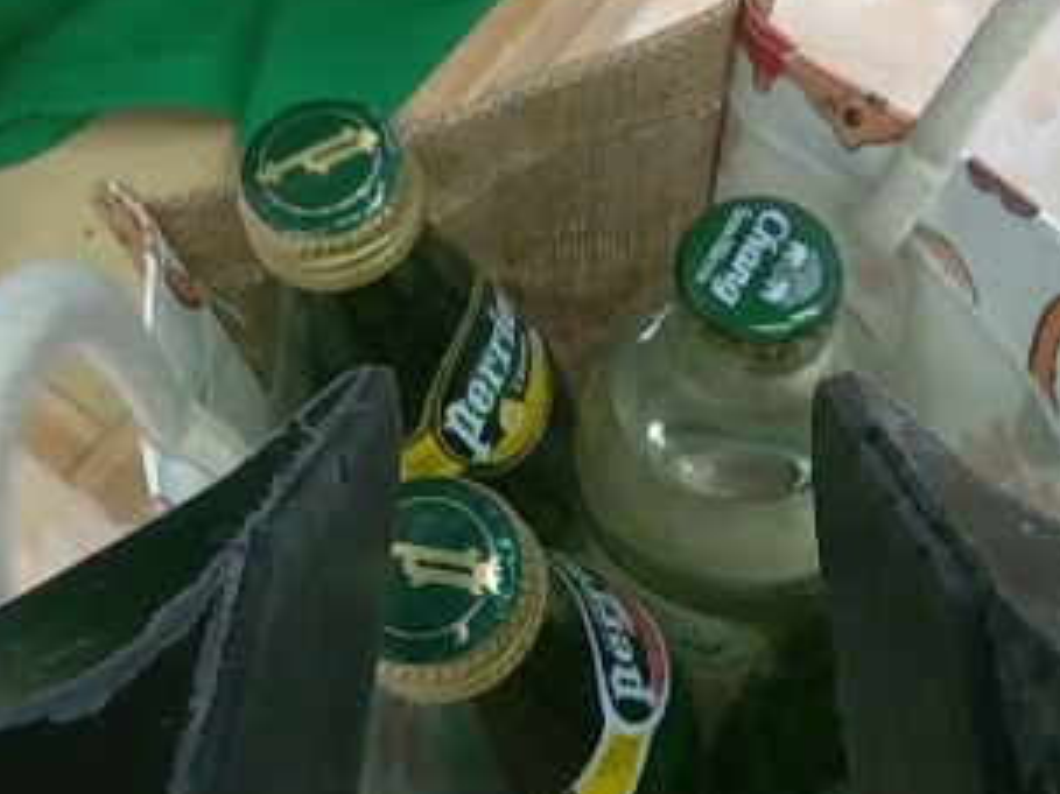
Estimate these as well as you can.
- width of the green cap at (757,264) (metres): 0.026
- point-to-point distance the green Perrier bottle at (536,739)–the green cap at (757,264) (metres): 0.082
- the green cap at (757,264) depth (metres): 0.216
